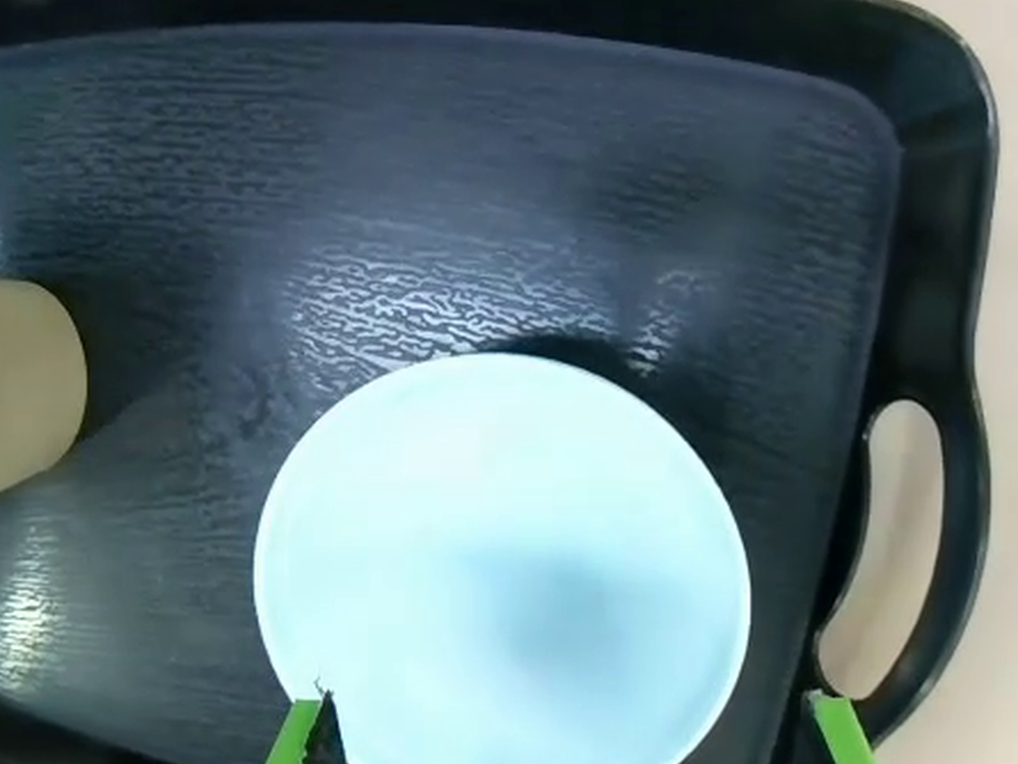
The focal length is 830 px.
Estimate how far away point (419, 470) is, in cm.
17.9
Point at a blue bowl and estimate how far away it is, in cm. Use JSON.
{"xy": [509, 582], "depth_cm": 18.4}
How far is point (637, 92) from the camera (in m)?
0.206
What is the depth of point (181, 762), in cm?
27.2
